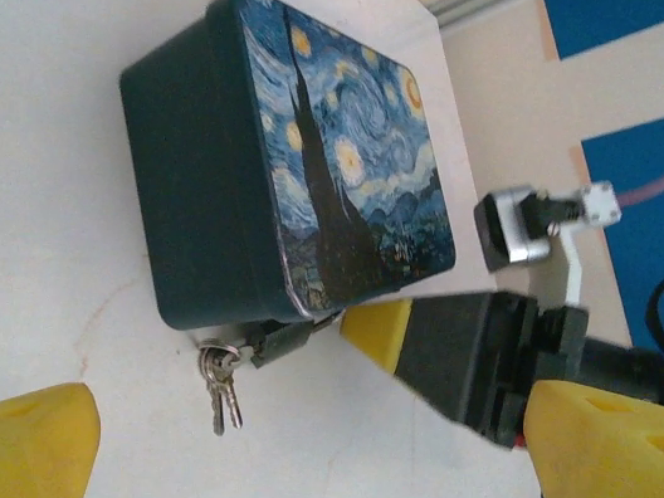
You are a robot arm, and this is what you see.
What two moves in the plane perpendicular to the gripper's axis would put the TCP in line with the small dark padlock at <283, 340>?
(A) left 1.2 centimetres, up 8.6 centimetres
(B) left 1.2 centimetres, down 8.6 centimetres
(B)
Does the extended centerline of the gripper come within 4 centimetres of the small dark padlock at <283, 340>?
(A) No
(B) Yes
(A)
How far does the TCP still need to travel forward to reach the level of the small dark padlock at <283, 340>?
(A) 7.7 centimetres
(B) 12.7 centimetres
(B)
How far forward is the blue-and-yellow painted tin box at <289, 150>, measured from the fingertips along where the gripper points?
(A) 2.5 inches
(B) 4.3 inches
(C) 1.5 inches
(B)
